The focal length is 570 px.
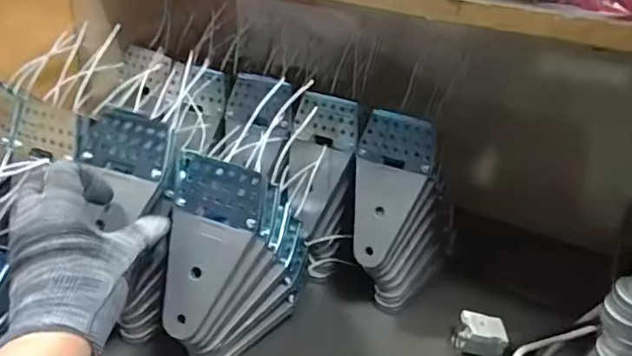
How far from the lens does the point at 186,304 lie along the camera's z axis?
43.7 centimetres

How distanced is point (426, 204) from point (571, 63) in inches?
9.37

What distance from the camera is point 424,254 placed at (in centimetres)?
57.5

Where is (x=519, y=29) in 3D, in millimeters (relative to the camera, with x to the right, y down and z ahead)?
(133, -97, 372)

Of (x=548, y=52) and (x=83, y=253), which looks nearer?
(x=83, y=253)

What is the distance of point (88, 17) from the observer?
579 millimetres

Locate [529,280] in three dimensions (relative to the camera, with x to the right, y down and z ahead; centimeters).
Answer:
(22.5, 10.8, 60.2)

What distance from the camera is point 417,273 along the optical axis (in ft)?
1.889

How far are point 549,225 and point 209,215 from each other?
40.9cm

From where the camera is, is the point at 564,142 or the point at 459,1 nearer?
the point at 459,1

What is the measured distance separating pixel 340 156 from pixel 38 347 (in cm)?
29.8

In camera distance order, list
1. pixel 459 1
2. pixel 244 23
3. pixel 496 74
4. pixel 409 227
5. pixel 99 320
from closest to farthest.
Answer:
1. pixel 99 320
2. pixel 459 1
3. pixel 409 227
4. pixel 496 74
5. pixel 244 23

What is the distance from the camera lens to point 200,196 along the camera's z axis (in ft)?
1.476

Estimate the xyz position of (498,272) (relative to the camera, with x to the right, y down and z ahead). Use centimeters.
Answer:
(19.6, 10.1, 61.3)

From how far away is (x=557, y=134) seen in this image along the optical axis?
0.638 meters

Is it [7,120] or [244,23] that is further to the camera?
[244,23]

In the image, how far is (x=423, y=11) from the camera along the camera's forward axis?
400 mm

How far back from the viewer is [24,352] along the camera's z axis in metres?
0.308

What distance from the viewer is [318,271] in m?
0.583

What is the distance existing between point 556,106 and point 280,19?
1.168ft

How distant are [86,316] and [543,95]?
52.1cm

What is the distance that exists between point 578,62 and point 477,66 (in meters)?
0.107

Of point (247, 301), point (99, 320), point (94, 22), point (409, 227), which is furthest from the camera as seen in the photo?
point (94, 22)
